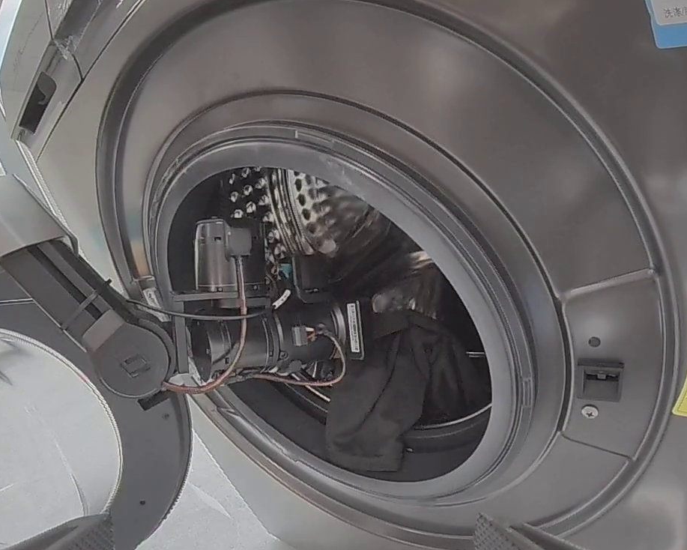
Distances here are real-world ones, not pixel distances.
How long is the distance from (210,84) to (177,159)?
2.51 inches

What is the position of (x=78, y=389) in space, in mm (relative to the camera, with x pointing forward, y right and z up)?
(333, -273, -114)

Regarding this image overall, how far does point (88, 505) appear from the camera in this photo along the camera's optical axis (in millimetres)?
347

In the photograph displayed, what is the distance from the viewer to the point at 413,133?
0.542ft

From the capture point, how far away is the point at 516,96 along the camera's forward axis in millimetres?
132

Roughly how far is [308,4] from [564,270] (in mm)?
154

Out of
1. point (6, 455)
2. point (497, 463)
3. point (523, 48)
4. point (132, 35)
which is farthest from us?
point (6, 455)

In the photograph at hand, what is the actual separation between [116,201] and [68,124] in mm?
82

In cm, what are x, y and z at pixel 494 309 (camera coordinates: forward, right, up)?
(18.1, 7.2, -1.5)

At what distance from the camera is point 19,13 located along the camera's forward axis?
243 millimetres

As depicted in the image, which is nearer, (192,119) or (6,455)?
(192,119)

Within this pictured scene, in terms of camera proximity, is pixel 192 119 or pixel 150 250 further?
pixel 150 250

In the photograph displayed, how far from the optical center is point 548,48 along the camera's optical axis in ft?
0.381

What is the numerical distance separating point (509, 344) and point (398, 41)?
0.143m

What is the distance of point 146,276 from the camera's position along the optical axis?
35.7 centimetres

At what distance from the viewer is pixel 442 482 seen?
269 millimetres

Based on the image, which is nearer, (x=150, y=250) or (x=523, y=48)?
(x=523, y=48)

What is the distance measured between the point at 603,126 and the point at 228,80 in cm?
17.5

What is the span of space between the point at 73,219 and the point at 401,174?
37.8 centimetres

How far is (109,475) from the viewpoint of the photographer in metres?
0.360

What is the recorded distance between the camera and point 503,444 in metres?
0.216

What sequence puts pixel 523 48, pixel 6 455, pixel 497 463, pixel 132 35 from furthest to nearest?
pixel 6 455
pixel 497 463
pixel 132 35
pixel 523 48

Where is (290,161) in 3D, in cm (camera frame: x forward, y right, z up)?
(19.8, -2.6, 5.9)
